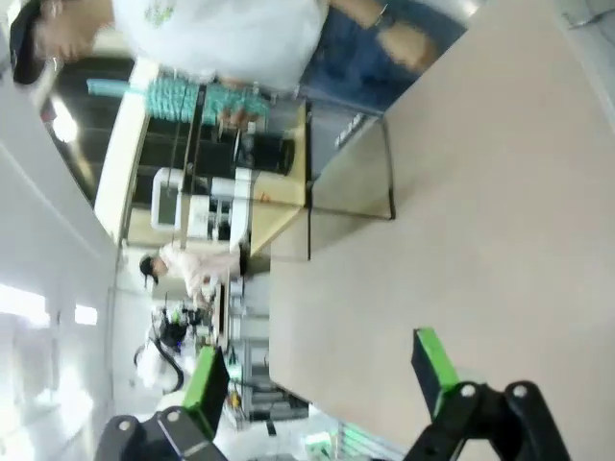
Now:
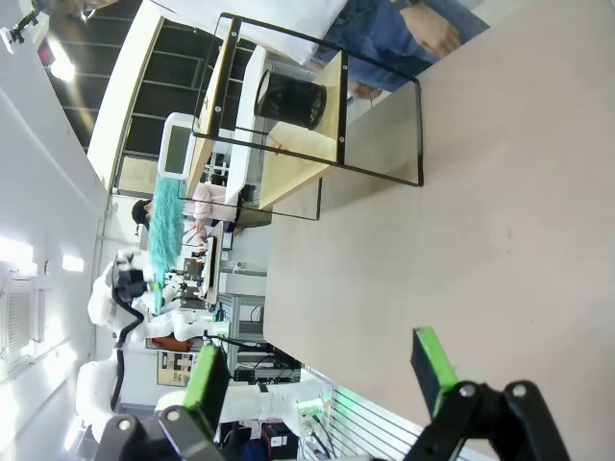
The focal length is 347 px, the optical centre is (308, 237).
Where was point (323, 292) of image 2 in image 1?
[318, 329]
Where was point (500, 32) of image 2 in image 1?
[451, 60]
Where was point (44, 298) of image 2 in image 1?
[58, 347]
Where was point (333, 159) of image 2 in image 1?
[303, 204]
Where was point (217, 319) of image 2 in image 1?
[231, 363]
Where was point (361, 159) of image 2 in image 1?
[339, 199]
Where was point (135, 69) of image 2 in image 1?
[136, 125]
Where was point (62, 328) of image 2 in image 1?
[78, 378]
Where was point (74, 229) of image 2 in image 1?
[85, 281]
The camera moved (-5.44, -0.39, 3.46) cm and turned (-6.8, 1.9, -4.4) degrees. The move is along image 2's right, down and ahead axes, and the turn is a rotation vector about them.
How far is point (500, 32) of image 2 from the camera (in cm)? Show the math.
Match in image 1: (451, 60)
Lens distortion: too large to triangulate
Depth: about 38.6 cm
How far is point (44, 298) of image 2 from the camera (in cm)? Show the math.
Match in image 1: (58, 347)
Lens distortion: too large to triangulate
Depth: about 286.8 cm
